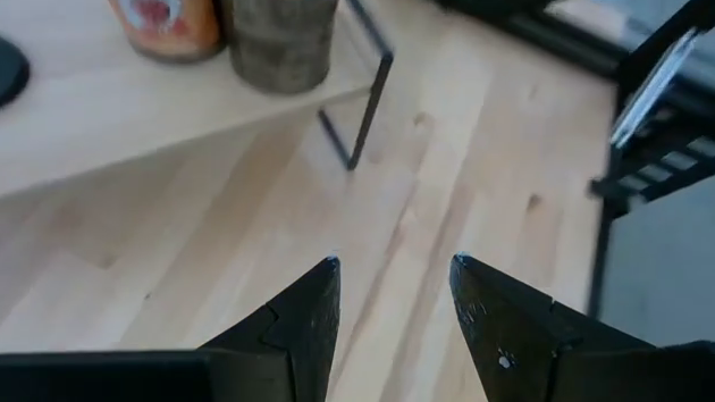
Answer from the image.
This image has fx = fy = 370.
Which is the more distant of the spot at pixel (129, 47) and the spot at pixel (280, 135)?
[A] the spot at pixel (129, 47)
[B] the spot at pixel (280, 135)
B
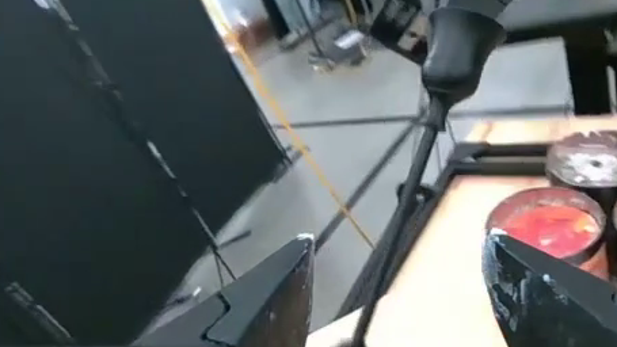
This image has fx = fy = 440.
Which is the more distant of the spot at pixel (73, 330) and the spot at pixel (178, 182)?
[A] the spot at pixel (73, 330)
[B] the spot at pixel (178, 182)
B
